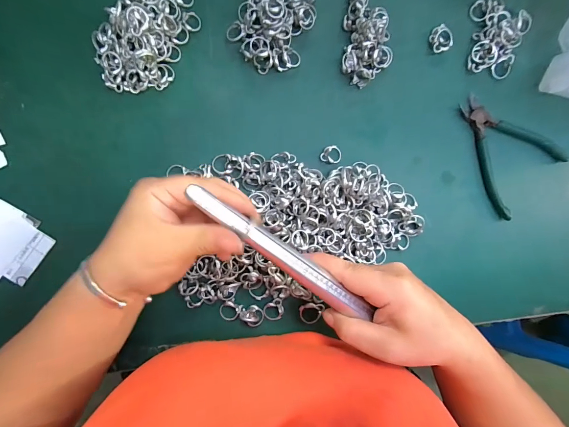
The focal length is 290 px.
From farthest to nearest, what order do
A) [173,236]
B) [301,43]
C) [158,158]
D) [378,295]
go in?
[301,43], [158,158], [378,295], [173,236]

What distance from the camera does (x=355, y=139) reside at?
1.129 ft

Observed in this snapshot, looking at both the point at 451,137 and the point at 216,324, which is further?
the point at 451,137

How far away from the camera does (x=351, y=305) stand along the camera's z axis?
0.230 m

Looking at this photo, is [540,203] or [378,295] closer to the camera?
[378,295]

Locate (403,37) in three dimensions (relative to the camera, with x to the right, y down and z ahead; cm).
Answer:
(14.4, -21.4, 36.1)

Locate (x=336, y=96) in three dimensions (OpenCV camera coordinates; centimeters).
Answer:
(6.0, -13.6, 34.4)

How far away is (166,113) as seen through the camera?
0.304 metres

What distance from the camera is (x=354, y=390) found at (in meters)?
0.211

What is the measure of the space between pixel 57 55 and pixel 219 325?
32.6 cm

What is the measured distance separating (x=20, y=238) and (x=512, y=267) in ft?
1.801

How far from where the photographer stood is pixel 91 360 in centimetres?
20.9

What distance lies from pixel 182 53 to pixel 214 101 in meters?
0.059

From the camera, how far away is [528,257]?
1.200 ft

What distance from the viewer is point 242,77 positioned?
32.7 cm

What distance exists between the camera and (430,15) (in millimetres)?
376

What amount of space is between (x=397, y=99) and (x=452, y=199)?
13.8cm

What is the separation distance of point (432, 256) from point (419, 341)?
0.560ft

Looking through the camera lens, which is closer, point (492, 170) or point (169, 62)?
point (169, 62)

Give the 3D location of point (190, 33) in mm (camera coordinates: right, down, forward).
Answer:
(-103, -195, 314)

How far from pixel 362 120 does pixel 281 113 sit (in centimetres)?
9.7

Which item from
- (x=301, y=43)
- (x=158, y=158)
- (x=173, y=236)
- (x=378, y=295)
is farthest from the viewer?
(x=301, y=43)

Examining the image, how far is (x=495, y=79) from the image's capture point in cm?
37.9
